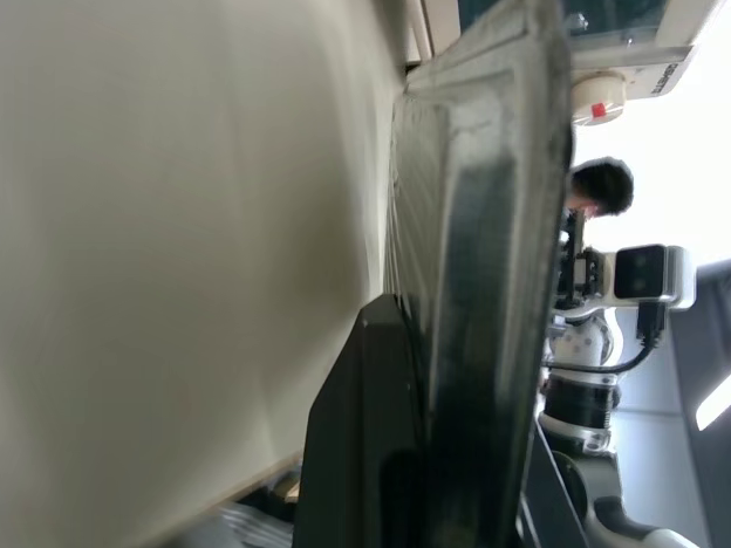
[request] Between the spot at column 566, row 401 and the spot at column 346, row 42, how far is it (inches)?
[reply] Approximately 13.7 inches
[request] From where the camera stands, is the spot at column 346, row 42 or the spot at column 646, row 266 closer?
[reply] The spot at column 346, row 42
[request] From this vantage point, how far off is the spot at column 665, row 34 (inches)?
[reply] Approximately 11.3 inches
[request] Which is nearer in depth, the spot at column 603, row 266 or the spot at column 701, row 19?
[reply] The spot at column 701, row 19
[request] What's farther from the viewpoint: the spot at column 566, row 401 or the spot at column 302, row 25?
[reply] The spot at column 566, row 401
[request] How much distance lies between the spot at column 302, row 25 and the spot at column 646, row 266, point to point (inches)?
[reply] Approximately 11.9 inches
